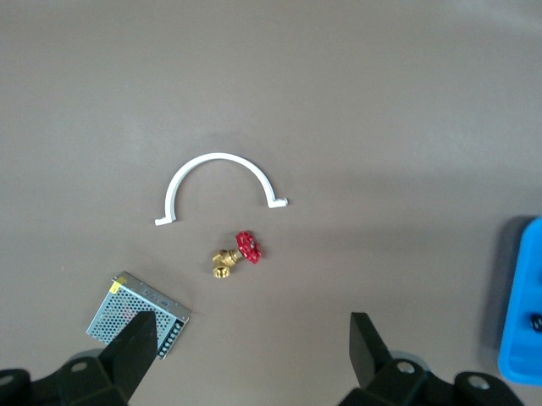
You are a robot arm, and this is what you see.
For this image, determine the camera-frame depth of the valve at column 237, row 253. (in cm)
Depth: 49.0 centimeters.
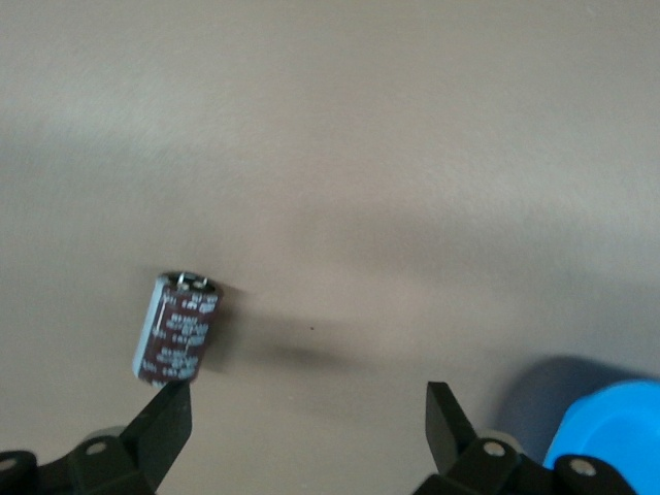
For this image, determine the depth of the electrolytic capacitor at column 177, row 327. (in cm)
Depth: 17.1 centimeters.
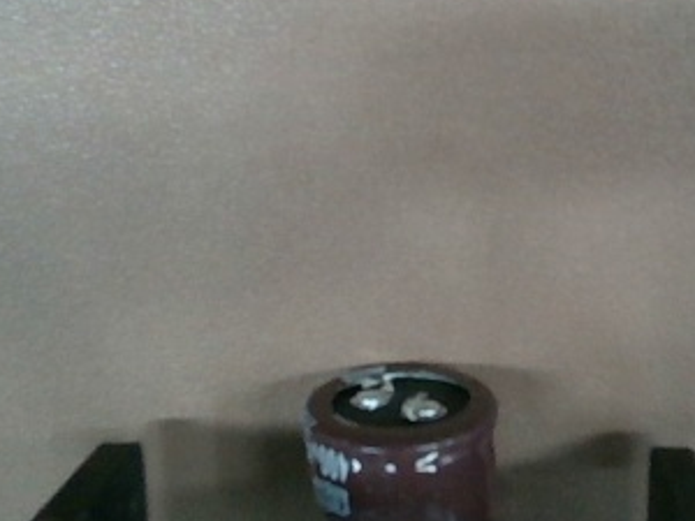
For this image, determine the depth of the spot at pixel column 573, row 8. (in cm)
Depth: 13.5 centimeters.
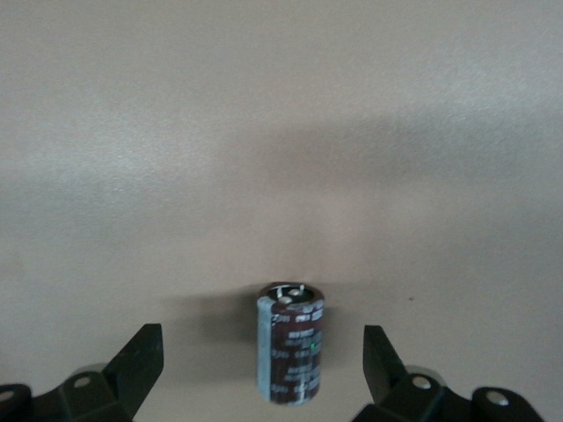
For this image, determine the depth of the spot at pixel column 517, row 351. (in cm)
Depth: 17.2 centimeters.
